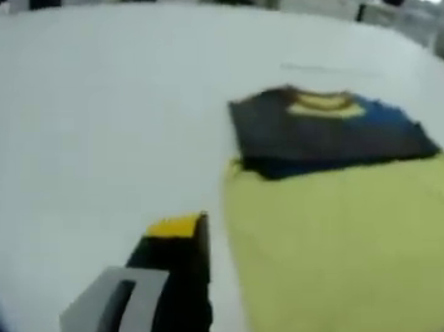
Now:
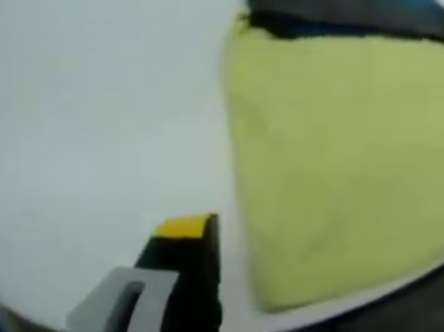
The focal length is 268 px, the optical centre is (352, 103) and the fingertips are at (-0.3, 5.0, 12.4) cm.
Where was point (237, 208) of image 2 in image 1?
[242, 312]
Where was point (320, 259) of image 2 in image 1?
out of view
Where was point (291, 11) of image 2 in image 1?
[277, 155]
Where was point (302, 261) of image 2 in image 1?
out of view
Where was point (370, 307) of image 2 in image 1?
out of view
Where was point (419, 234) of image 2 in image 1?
[402, 326]
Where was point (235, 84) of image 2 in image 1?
[235, 220]
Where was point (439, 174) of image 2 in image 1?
[417, 275]
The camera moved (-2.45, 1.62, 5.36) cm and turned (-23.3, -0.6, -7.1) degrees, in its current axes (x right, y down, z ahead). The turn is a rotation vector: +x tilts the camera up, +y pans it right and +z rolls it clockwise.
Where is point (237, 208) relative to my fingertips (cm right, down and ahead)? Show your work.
Match in image 1: (242, 312)
Lens distortion: too large to triangulate
Depth ≈ 14.9 cm
Right of the camera ≈ -7.3 cm
Down from the camera ≈ 6.6 cm
Offset = (right, down, depth) − fingertips = (-7.3, 6.6, 14.9) − (-0.3, 5.0, 12.4) = (-7.0, 1.6, 2.5) cm
Is that point where the fingertips would close? no
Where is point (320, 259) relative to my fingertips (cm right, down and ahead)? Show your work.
Match in image 1: out of view, so can't triangulate
Depth ≈ 14.7 cm
Right of the camera ≈ -2.0 cm
Down from the camera ≈ 9.8 cm
Offset = (right, down, depth) − fingertips = (-2.0, 9.8, 14.7) − (-0.3, 5.0, 12.4) = (-1.7, 4.8, 2.3) cm
Is that point where the fingertips would close? no
